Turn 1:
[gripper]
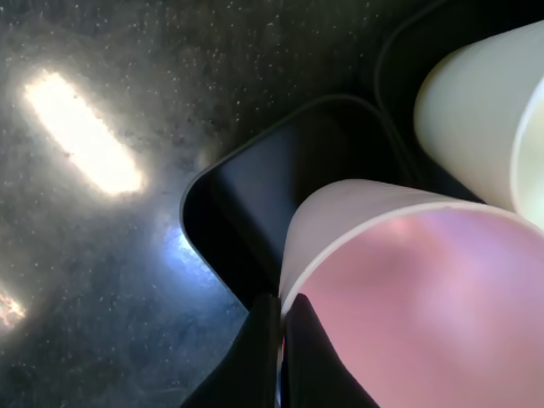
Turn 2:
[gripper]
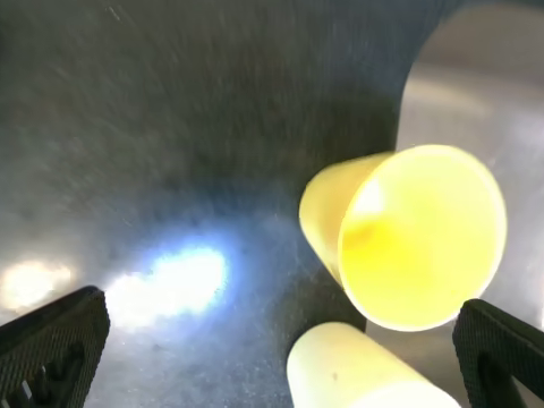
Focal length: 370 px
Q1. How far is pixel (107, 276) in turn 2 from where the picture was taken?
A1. Estimated at 20.5 cm.

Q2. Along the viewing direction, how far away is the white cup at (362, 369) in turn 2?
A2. That's 17.4 cm.

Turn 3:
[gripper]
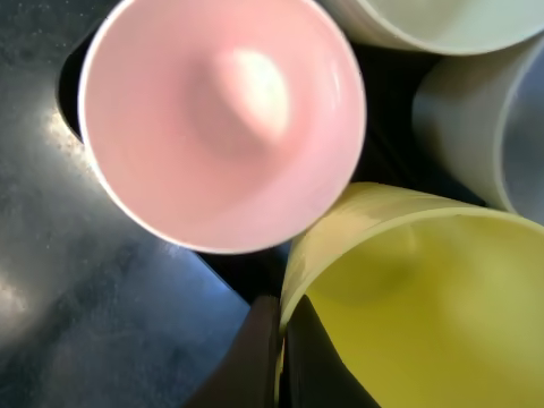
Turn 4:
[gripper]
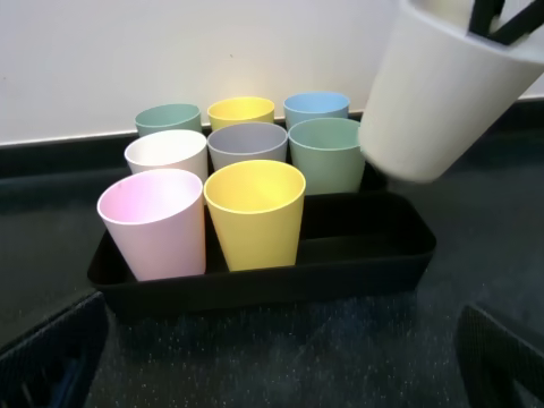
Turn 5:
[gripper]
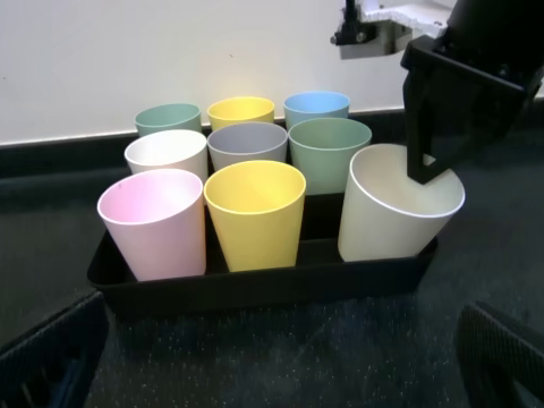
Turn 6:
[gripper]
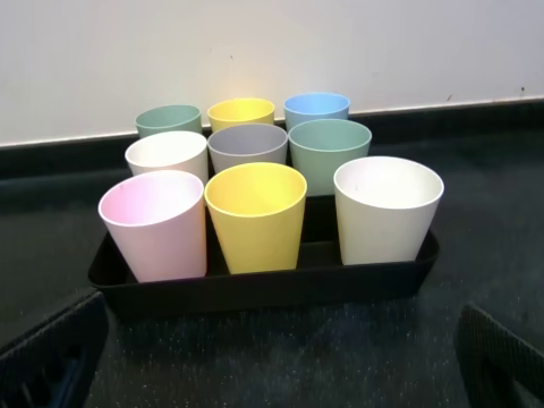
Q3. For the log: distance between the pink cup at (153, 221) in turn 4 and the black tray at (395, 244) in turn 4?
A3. It comes to 22.7 cm.

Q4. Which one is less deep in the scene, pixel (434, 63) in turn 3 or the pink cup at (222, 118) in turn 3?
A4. That's the pink cup at (222, 118) in turn 3.

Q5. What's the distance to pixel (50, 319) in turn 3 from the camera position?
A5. The depth is 20.7 cm.

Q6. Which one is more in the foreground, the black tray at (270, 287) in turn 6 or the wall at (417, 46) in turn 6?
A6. Going with the black tray.

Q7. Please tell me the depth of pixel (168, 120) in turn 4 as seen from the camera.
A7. I'd estimate 44.7 cm.

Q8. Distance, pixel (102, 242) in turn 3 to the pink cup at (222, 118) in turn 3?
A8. Roughly 10.5 cm.

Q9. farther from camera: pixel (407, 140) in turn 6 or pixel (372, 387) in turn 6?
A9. Pixel (407, 140) in turn 6 is more distant.

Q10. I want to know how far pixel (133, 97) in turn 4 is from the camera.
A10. I'd estimate 50.3 cm.

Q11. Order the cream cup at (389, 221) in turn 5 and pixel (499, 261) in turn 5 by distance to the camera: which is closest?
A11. The nearer one is the cream cup at (389, 221) in turn 5.

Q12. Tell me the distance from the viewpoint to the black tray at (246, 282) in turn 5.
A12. Roughly 28.2 cm from the viewpoint.

